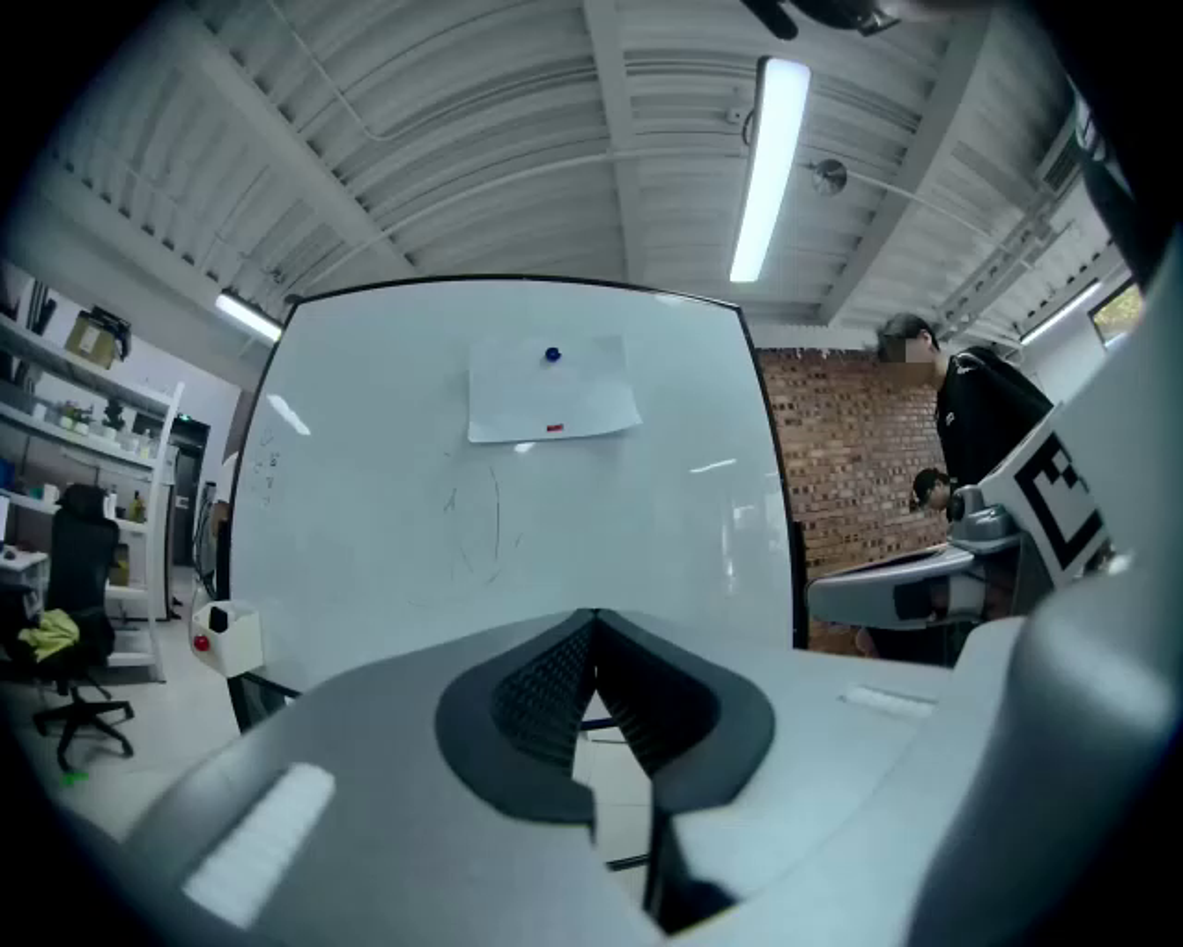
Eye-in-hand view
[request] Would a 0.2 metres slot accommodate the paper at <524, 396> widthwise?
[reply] no
